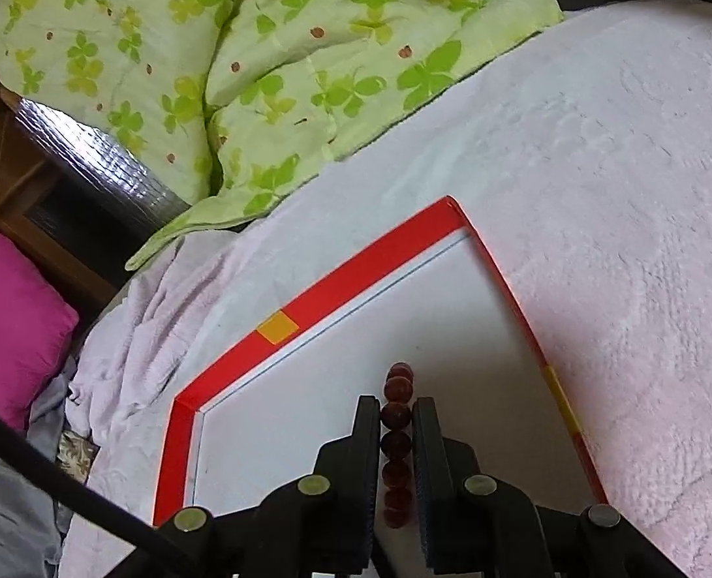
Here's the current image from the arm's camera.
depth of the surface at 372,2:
48.2 cm
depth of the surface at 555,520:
6.8 cm
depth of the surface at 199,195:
74.8 cm
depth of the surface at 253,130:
61.8 cm
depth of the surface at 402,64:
47.4 cm
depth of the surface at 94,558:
33.7 cm
